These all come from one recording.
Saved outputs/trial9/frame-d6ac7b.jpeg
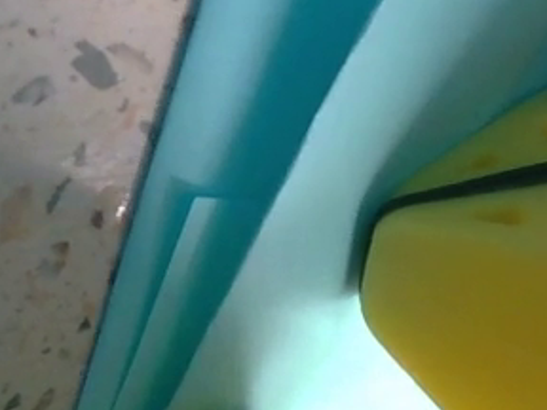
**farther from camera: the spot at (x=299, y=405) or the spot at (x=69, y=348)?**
The spot at (x=299, y=405)

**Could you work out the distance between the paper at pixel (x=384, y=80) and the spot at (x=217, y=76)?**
2.1 cm

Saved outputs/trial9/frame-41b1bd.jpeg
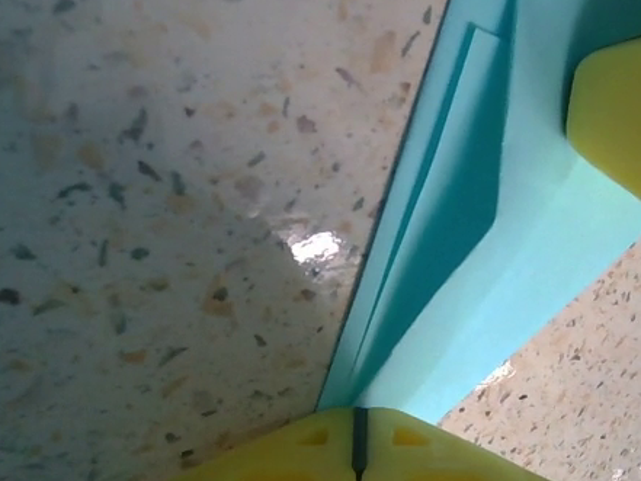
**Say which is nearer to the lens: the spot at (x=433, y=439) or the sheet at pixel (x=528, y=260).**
The spot at (x=433, y=439)

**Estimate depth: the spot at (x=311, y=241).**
7.6 cm

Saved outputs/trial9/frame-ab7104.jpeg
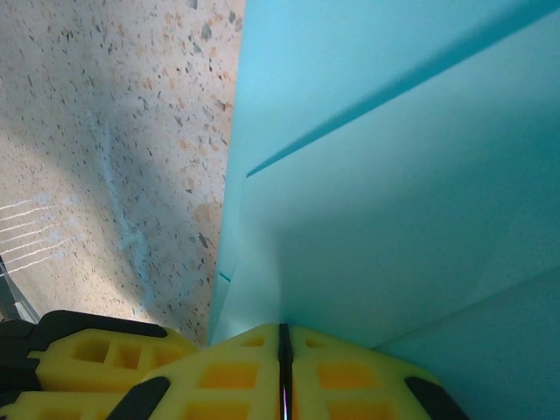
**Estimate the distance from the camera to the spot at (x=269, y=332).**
8.2 cm

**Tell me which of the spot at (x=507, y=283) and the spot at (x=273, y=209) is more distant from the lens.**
The spot at (x=273, y=209)

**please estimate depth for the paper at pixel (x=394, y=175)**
5.8 cm

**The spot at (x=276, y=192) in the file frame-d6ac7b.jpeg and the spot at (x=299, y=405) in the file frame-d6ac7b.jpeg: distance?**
3.2 cm

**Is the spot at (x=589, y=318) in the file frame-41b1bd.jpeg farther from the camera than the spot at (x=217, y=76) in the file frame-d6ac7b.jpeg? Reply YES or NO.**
YES

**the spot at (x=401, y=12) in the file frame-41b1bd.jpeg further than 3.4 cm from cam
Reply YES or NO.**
YES

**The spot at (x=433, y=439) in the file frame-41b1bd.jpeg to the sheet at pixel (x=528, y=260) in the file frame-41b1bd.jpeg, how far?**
4.1 cm

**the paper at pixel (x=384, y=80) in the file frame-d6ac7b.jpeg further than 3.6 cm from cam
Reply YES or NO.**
YES

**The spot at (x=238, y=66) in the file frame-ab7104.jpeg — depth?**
7.4 cm

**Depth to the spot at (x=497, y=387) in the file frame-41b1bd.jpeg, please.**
11.4 cm

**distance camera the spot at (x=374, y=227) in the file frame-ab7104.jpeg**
6.4 cm

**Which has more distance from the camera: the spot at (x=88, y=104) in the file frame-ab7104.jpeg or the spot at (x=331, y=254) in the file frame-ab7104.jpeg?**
The spot at (x=88, y=104) in the file frame-ab7104.jpeg

